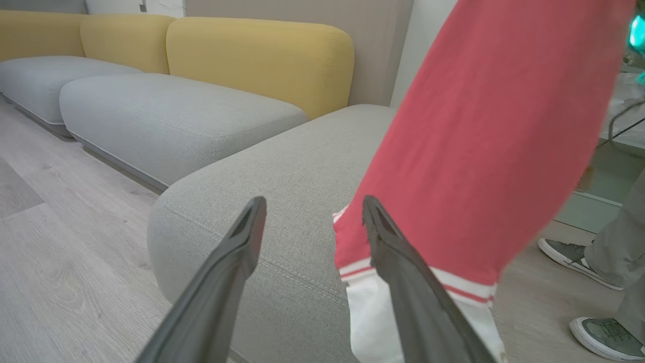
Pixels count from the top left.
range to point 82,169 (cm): 108
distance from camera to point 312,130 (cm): 75
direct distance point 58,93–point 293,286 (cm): 161
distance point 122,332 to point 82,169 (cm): 92
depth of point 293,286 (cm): 33
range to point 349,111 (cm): 106
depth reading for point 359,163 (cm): 57
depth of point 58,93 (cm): 115
